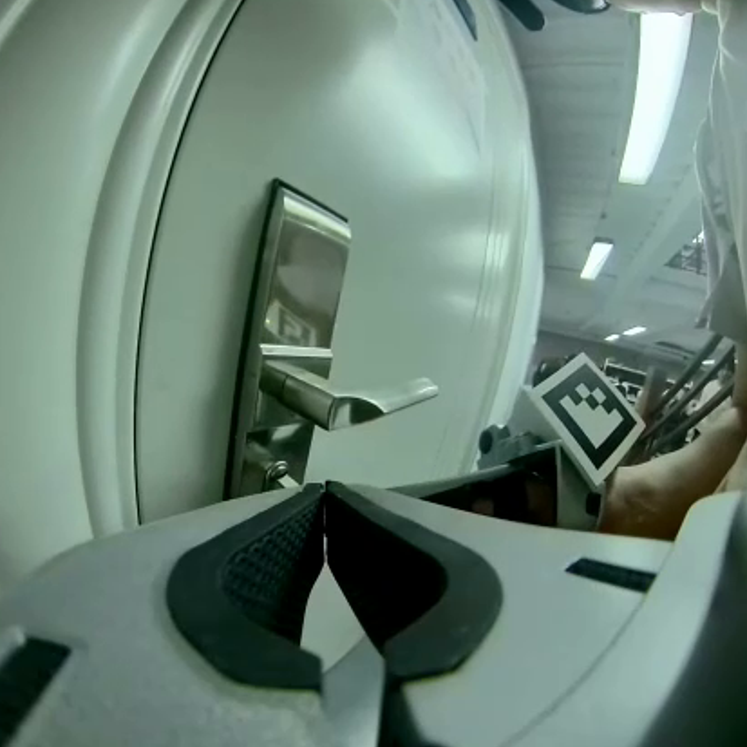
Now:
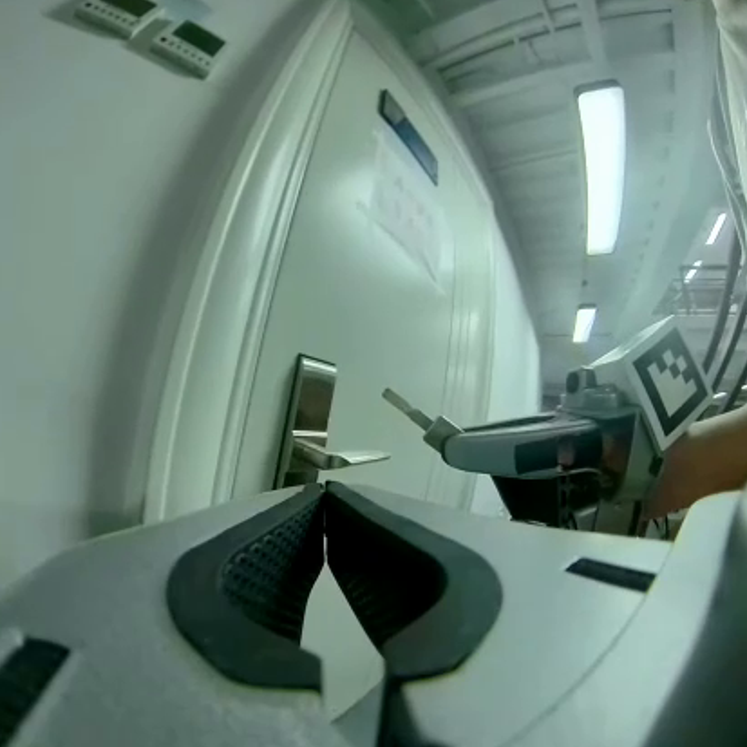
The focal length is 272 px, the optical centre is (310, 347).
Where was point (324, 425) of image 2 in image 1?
[328, 330]
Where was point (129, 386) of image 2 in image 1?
out of view
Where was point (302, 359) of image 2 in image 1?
[283, 193]
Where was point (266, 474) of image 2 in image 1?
[210, 435]
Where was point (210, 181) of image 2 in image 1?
out of view
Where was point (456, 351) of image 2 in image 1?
[492, 255]
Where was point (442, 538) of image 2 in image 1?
on the gripper
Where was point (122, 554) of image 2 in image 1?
on the gripper
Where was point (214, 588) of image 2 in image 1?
on the gripper
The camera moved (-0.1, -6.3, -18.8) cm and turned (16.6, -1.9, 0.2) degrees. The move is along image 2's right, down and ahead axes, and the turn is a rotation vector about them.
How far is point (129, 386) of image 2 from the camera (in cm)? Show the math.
Same point in image 1: out of view, so can't triangulate
Estimated depth: about 22.2 cm
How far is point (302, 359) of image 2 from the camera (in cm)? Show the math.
Same point in image 1: (283, 193)
Lens distortion: too large to triangulate
Estimated depth: about 36.2 cm
